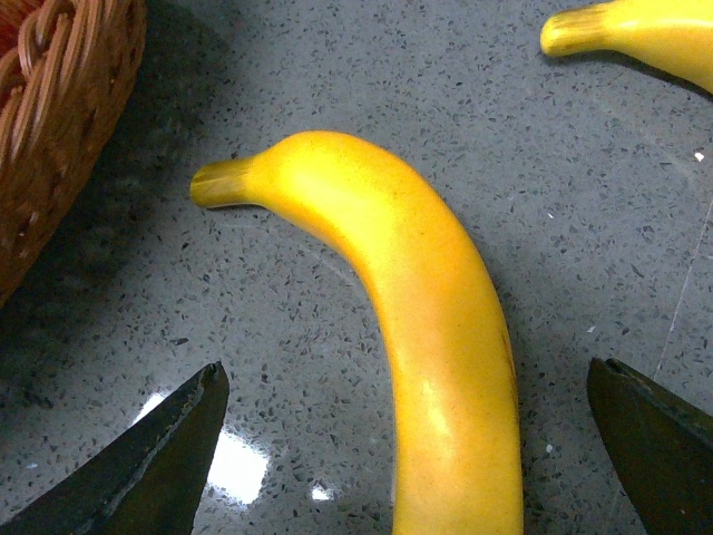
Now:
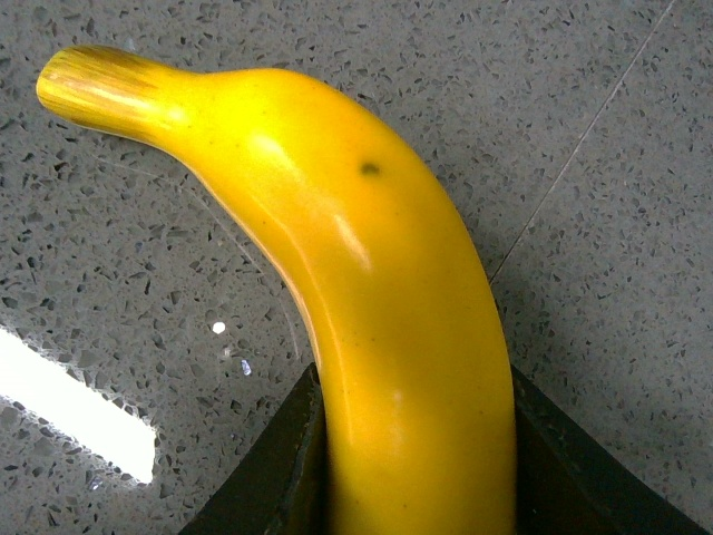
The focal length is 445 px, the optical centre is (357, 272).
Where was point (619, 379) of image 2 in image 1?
out of view
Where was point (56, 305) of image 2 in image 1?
[513, 116]
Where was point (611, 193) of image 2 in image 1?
out of view
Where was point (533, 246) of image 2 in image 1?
out of view
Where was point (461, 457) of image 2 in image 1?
out of view
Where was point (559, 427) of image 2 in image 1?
on the gripper
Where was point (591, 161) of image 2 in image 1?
out of view
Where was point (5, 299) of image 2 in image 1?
[488, 117]
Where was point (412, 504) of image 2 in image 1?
out of view
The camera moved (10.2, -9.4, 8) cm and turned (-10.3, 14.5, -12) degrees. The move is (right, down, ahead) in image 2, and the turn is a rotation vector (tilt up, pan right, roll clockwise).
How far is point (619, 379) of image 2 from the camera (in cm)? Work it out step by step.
In image 1: out of view, so can't triangulate
Depth ~ 13.0 cm
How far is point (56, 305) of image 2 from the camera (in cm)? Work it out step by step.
In image 1: (513, 116)
Lens distortion: small
Without the rotation = (513, 116) rotated by (10.3, -14.5, 12) degrees = (439, 59)
Parallax in x = 439 - 56 = 383 px
Pixels from centre = 439 - 357 = 82 px
Depth = (focal length * move right - pixels from centre * move ahead) / parallax = (445 * 10.2 - 82 * 8) / 383 = (4539 - 656) / 383 = 3883 / 383 = 10.1 cm
